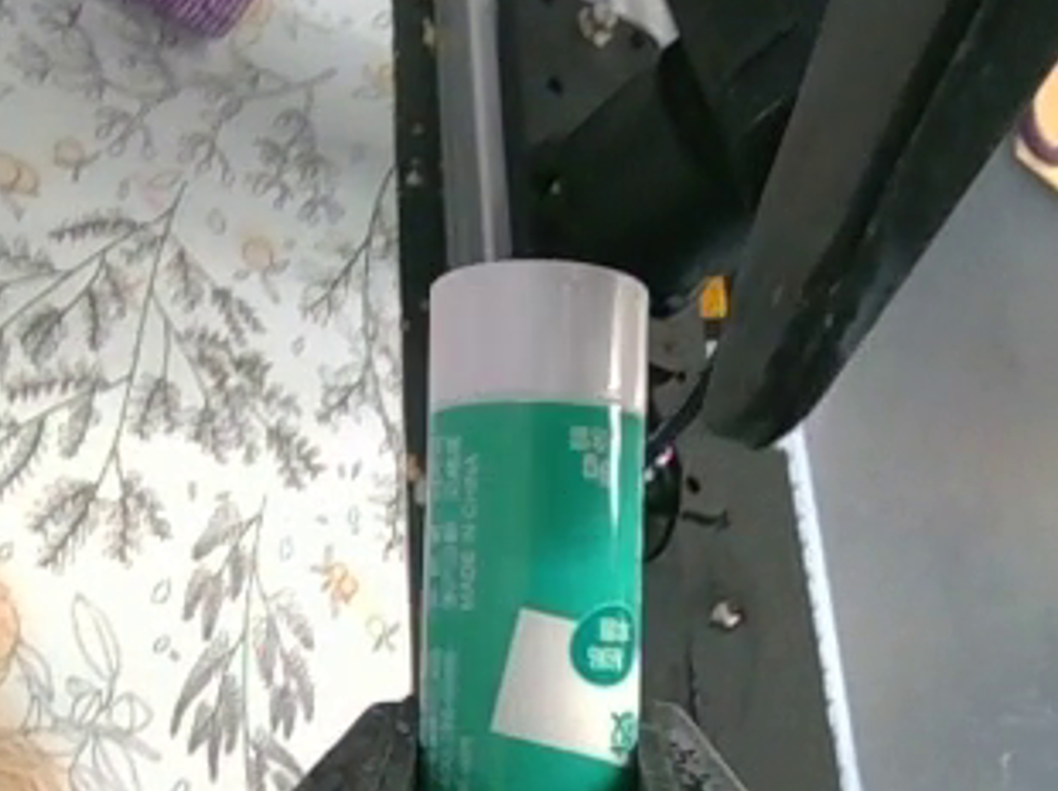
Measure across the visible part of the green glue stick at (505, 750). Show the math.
Actual span ≈ 1.8 cm
Endpoints: (422, 749), (630, 753)
Apparent span = √((630 − 422)² + (753 − 749)²) = 208 px
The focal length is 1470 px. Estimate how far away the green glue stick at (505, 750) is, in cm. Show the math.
Distance = focal length × actual span / apparent span = 1470 × 1.8 / 208 = 12.7 cm
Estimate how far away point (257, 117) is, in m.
0.419
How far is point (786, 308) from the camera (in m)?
0.113
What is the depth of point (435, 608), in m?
0.126
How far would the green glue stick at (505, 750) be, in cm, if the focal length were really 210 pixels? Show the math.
Distance = focal length × actual span / apparent span = 210 × 1.8 / 208 = 1.8 cm
